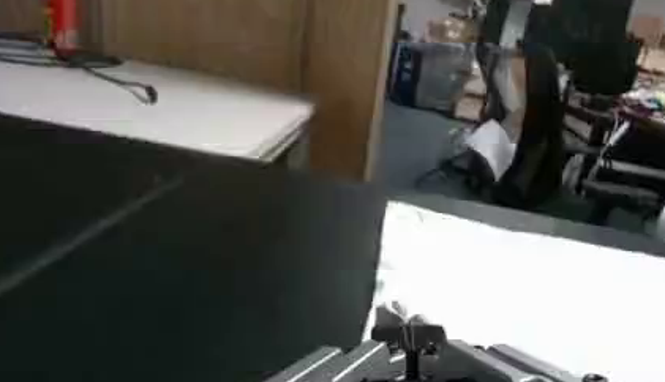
Operator: What's the camera depth reading for the T-shirt at <638, 311> (cm)?
Robot: 36.4 centimetres
Operator: When you look at this photo, can you tell me which of the two, the point at <81, 139> or the point at <468, 330>, is positioned farther away from the camera that took it?
Robot: the point at <81, 139>
Operator: Estimate the camera's range to the point at <604, 138>. Answer in cm.
Robot: 210.1 centimetres
Operator: Quick one: depth of the point at <139, 207> (cm)?
Robot: 45.0 centimetres
Operator: How much further away from here is the point at <71, 168> than the point at <161, 239> (cm)?
Robot: 11.3 centimetres
Operator: Say how far the point at <139, 207> is from the T-shirt at <638, 311>. Answer in cm.
Robot: 40.3 centimetres
Operator: how far apart the point at <81, 139> and the point at <468, 330>
Answer in cm.
Robot: 48.1 centimetres
